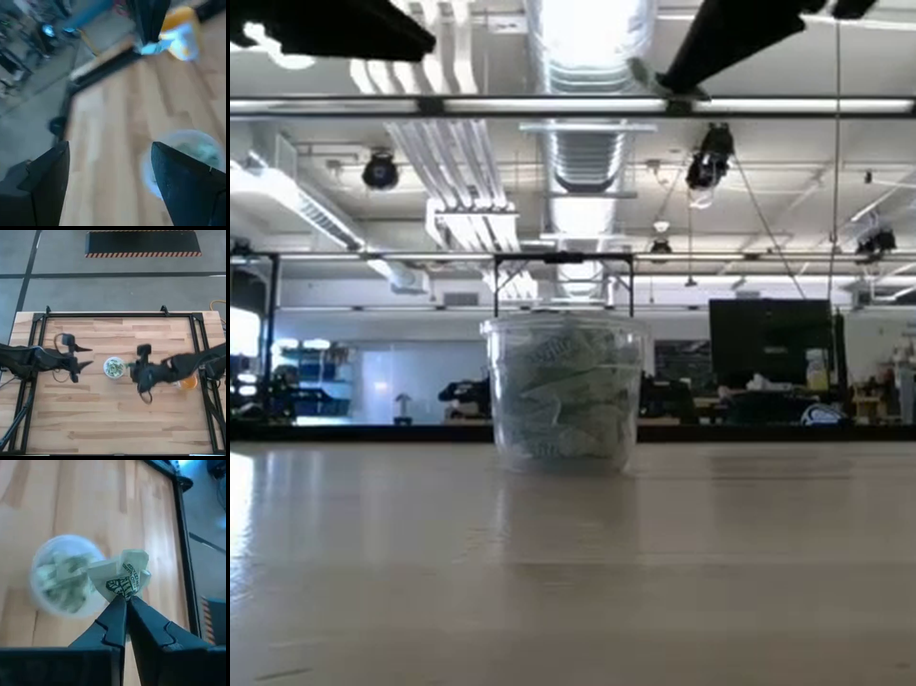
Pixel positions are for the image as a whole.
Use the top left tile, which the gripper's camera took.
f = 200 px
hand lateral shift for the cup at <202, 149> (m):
0.133 right
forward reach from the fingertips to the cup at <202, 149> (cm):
13.7
